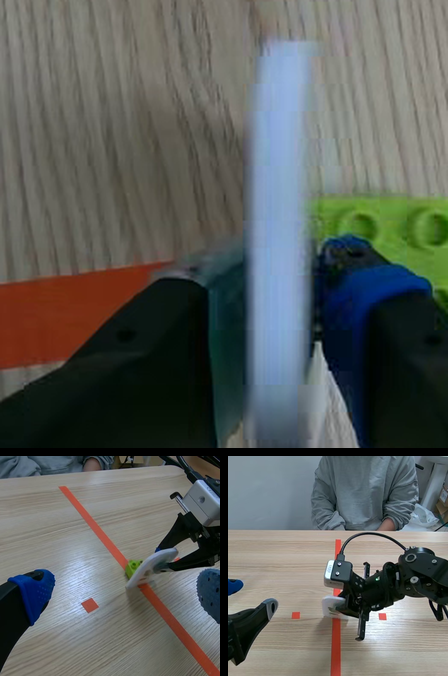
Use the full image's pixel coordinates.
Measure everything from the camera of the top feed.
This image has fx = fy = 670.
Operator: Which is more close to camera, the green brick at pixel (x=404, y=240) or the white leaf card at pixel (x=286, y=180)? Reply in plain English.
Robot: Depth-wise, of the green brick at pixel (x=404, y=240) and the white leaf card at pixel (x=286, y=180), the nearer is the white leaf card.
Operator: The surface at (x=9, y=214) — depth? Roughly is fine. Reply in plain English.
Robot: Along the camera's viewing axis, the surface at (x=9, y=214) is 17cm out.
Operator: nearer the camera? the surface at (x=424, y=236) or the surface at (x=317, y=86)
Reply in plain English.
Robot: Out of the surface at (x=424, y=236) and the surface at (x=317, y=86), closest to the camera is the surface at (x=424, y=236).
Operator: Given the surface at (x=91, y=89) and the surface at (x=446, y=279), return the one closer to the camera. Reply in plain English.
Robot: Between the surface at (x=446, y=279) and the surface at (x=91, y=89), the nearer to the camera turns out to be the surface at (x=446, y=279).
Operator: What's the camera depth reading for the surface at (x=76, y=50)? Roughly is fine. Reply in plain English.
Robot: The range from the camera to the surface at (x=76, y=50) is 18cm.
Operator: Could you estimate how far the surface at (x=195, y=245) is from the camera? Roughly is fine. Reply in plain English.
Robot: Measured from the camera, the surface at (x=195, y=245) is 17cm away.
